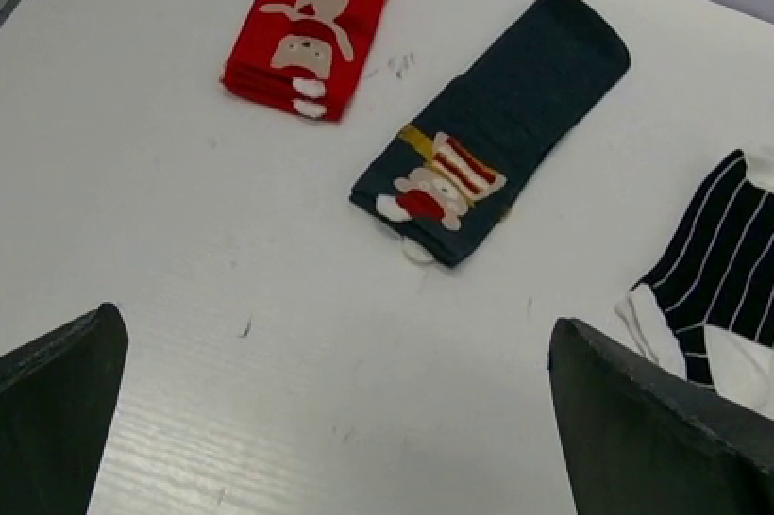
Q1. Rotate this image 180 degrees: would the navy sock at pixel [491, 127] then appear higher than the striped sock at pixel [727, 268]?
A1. No.

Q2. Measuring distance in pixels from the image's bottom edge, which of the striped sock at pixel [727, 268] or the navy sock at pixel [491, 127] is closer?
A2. The striped sock.

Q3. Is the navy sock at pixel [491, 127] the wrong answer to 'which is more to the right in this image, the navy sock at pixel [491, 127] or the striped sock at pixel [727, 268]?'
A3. Yes.

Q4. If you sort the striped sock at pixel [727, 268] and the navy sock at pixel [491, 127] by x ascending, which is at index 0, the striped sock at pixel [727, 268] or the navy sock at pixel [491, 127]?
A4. The navy sock.

